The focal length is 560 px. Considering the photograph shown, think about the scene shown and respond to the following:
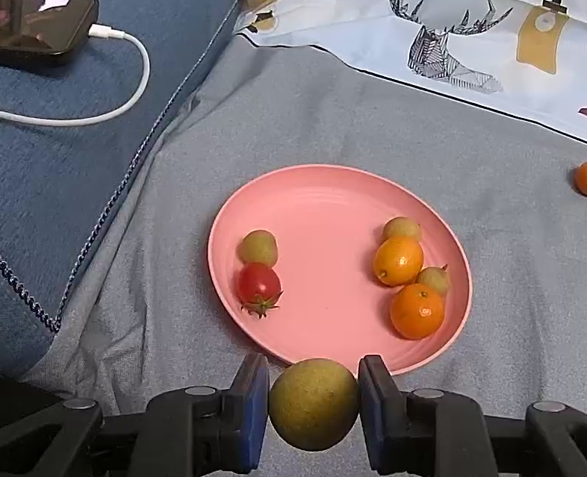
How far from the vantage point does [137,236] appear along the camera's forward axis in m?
0.393

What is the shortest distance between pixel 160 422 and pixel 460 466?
0.163 feet

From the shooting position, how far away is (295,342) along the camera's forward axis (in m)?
0.375

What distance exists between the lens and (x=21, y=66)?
0.295 metres

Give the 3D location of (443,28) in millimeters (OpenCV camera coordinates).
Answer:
(198, -280, 685)

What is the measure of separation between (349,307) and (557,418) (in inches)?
12.27

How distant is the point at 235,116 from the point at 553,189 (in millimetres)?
334

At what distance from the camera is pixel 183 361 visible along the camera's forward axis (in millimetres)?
347

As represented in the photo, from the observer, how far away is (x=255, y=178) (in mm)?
477

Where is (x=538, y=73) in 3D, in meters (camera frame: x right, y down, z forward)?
(0.325, -0.221, 0.670)

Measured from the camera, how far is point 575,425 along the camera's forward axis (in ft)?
0.285

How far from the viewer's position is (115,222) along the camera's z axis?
394 millimetres

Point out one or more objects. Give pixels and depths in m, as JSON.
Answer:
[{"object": "pink plate", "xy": [331, 189], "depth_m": 0.469}, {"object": "green fruit", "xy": [314, 404], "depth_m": 0.125}]

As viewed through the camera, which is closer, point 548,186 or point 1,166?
point 1,166

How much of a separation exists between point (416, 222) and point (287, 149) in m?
0.142

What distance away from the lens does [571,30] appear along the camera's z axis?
0.675m

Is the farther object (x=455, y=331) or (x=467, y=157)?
(x=467, y=157)

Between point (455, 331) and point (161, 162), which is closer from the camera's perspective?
point (455, 331)
